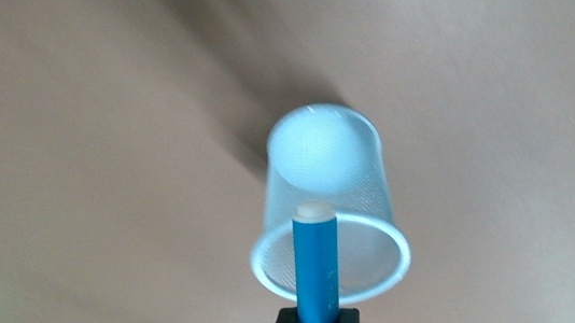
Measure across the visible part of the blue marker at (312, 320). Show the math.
True size ≈ 1.3 cm
Endpoints: (298, 321), (335, 319)
Size in pixels = √((335 - 298)² + (321 - 319)²) = 37 px
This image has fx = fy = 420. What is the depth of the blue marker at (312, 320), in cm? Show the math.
Distance from the camera = focal length · true size / size in pixels = 420 · 1.3 / 37 = 14.8 cm
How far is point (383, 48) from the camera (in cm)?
24.5
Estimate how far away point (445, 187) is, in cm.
32.9
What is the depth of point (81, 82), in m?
0.250
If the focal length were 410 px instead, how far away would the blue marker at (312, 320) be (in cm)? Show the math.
Distance from the camera = focal length · true size / size in pixels = 410 · 1.3 / 37 = 14.4 cm
